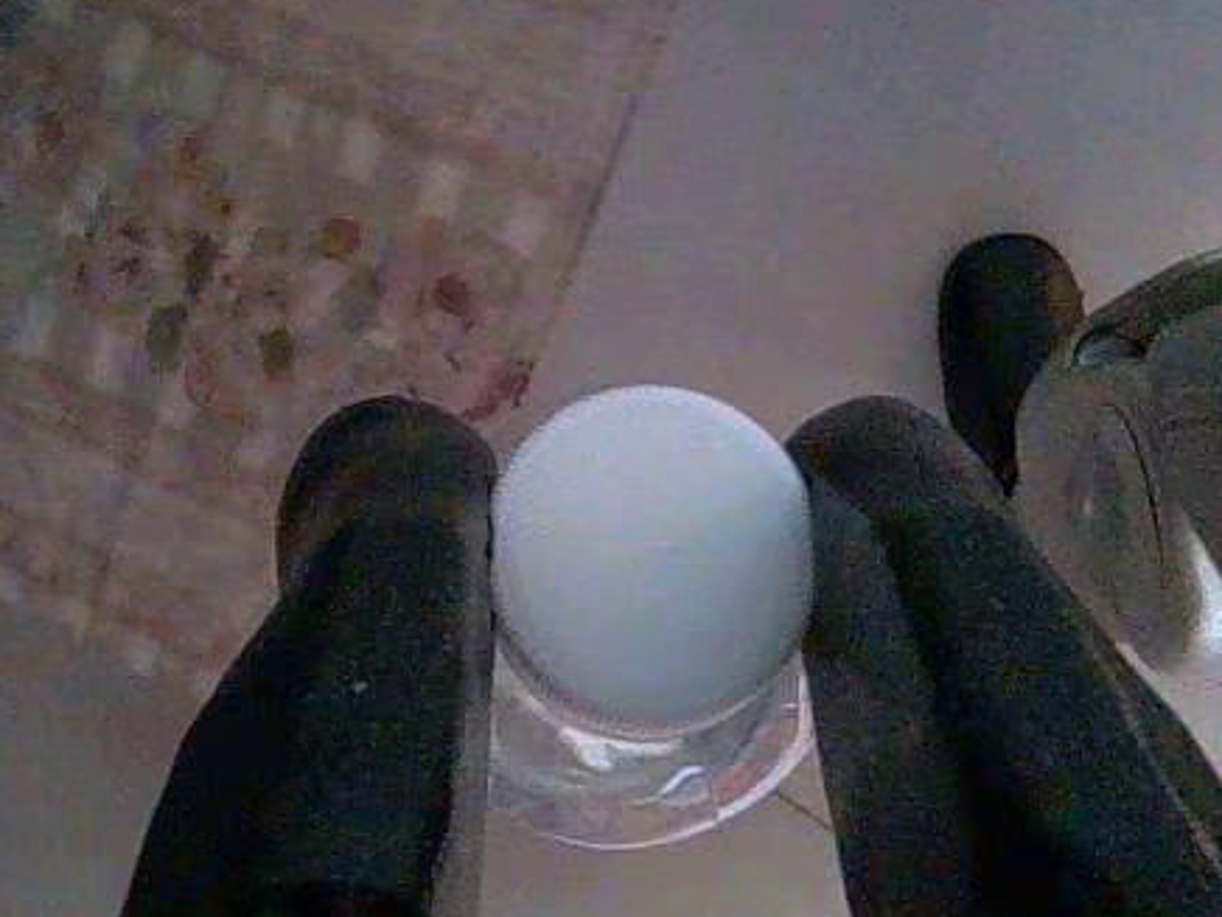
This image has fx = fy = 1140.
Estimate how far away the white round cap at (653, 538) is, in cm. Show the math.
True size ≈ 2.6 cm
Edge pixels: (653, 388), (653, 724)
Size in pixels = 724 - 388 = 336 px
Distance from the camera = focal length * true size / size in pixels = 1140 * 2.6 / 336 = 8.8 cm
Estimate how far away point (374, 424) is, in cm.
9.2
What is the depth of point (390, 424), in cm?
9.2
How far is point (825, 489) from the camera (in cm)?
8.6
